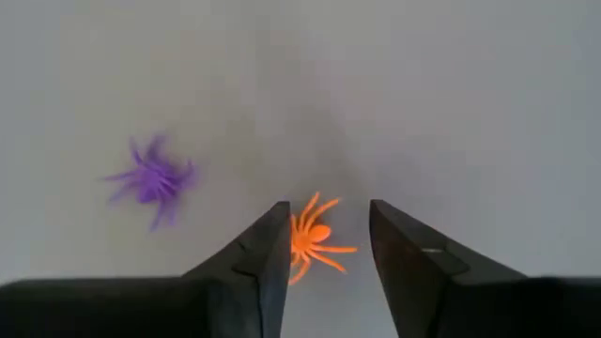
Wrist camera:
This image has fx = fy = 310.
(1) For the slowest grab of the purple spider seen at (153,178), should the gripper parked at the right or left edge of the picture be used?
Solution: Right.
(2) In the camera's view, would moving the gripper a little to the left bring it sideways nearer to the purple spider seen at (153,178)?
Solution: Yes.
